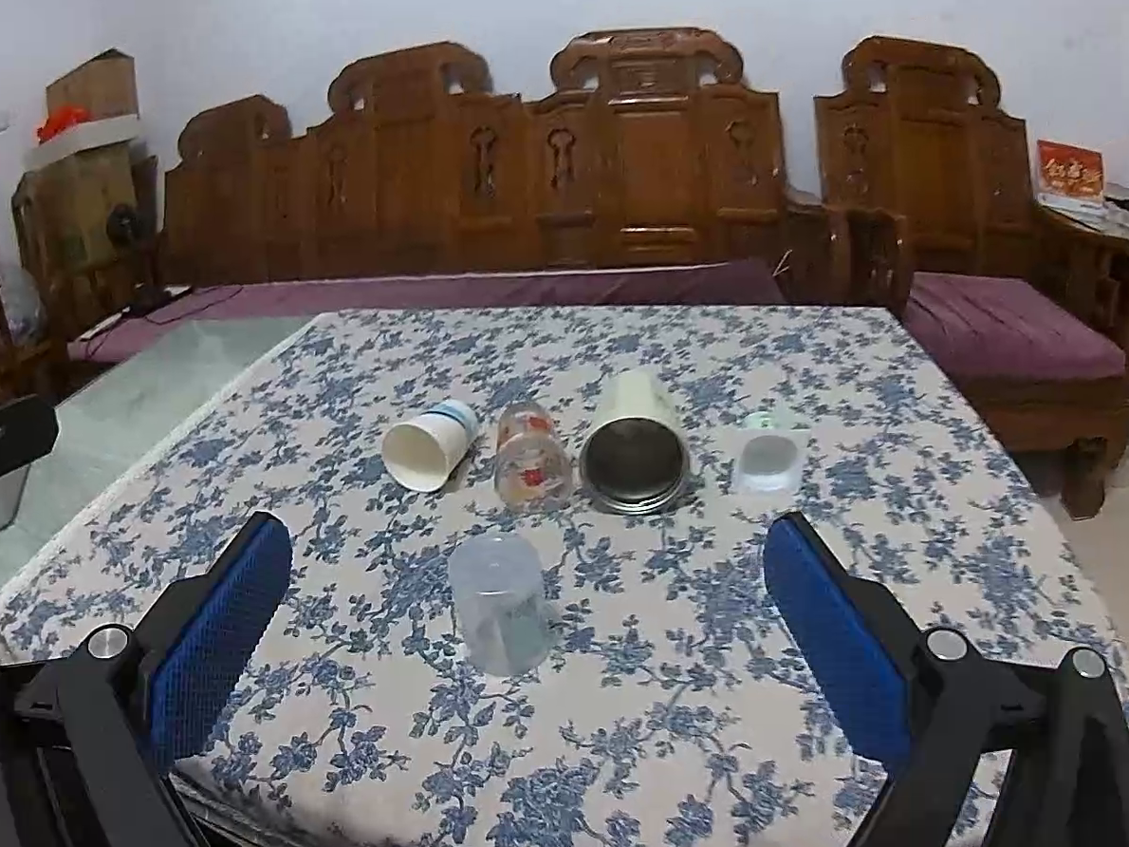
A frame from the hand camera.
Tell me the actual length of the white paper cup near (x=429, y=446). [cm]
It's about 9.9 cm long.
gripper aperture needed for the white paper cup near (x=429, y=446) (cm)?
I'd put it at 6.3 cm.
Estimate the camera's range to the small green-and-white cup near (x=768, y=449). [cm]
46.3 cm, roughly.
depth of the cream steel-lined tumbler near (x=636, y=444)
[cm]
The cream steel-lined tumbler near (x=636, y=444) sits about 48.9 cm away.
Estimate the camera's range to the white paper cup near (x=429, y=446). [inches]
Close to 20.2 in.
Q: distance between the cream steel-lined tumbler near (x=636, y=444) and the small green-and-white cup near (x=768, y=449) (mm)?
Straight line: 116 mm.
